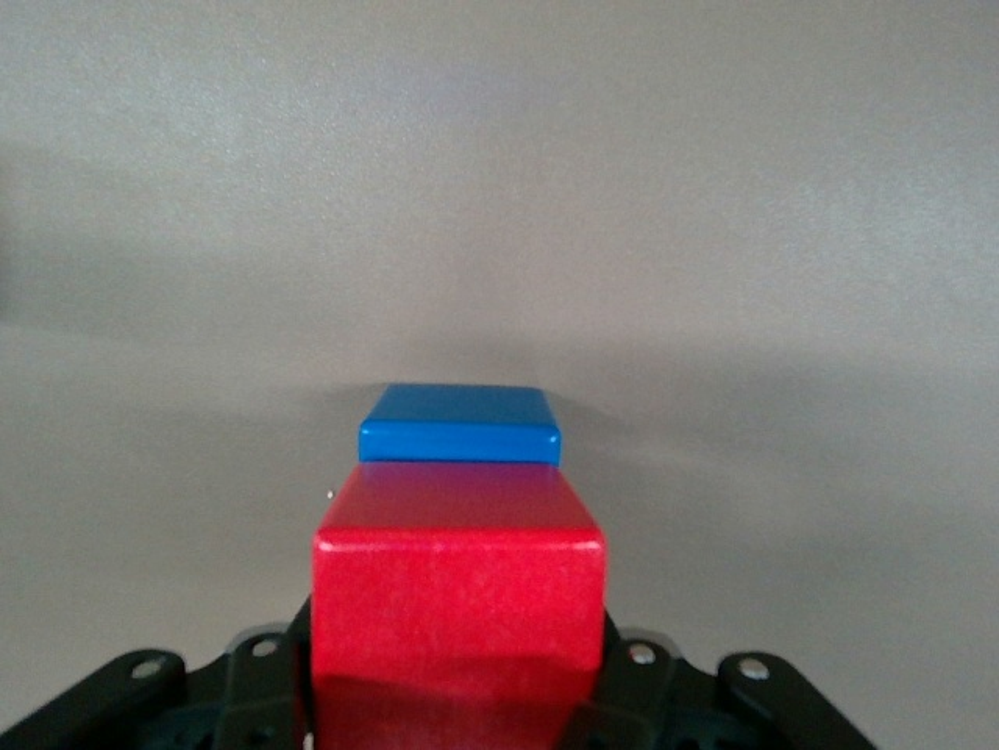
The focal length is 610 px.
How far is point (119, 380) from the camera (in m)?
0.189
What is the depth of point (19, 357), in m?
0.187
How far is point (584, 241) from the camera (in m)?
0.184
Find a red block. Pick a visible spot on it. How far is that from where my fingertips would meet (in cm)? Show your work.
Where the fingertips would meet: pixel (463, 597), depth ≈ 16.4 cm
Red block: pixel (459, 574), depth ≈ 10.5 cm
Forward = object depth - fingertip depth = 10.5 - 16.4 = -5.9 cm
Right of the fingertips ≈ 0.3 cm
Down from the fingertips ≈ -2.5 cm
Straight-line distance = sqrt(forward^2 + right^2 + down^2) = sqrt((-5.9)^2 + 0.3^2 + (-2.5)^2) = 6.4 cm
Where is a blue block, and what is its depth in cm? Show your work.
Position in the image: (417, 422)
Edge pixels: (363, 422), (556, 425)
Size in the image = sqrt((556 - 363)^2 + (425 - 422)^2) = 193 px
Actual size ≈ 4.8 cm
Distance = focal length * actual size / size in the image = 610 * 4.8 / 193 = 15.2 cm
